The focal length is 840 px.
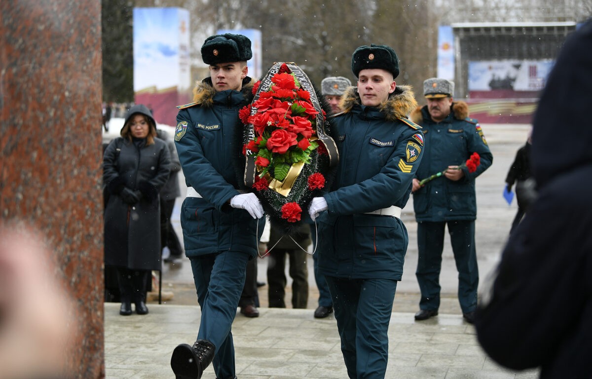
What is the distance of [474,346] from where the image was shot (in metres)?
6.26

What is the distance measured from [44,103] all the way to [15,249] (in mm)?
482

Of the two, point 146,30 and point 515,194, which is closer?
point 515,194

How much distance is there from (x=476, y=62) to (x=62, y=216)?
49.0 m

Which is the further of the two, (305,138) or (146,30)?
(146,30)

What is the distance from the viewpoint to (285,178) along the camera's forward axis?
4.50 metres

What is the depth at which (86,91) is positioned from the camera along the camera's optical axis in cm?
293

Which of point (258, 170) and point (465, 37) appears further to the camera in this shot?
point (465, 37)

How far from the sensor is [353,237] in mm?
4566

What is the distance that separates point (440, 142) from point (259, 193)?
3175 millimetres

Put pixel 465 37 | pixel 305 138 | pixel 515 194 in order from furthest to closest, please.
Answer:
pixel 465 37 → pixel 515 194 → pixel 305 138

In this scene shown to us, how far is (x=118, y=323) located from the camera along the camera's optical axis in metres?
7.26

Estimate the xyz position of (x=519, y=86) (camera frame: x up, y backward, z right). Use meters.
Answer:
(6.34, -51.59, 13.76)

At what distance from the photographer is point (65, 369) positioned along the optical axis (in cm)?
286

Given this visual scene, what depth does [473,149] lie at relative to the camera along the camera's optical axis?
7371mm

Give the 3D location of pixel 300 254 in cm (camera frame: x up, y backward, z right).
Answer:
(-62, -806, 4)

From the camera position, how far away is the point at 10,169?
2594mm

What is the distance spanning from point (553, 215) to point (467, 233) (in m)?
5.65

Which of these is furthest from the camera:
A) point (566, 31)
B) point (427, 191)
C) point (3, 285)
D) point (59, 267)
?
point (566, 31)

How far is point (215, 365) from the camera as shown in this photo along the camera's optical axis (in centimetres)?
502

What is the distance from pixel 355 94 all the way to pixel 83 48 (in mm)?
2204

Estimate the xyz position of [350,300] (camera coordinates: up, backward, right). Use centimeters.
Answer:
(-63, -471, 31)

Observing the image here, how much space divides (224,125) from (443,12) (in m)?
52.2
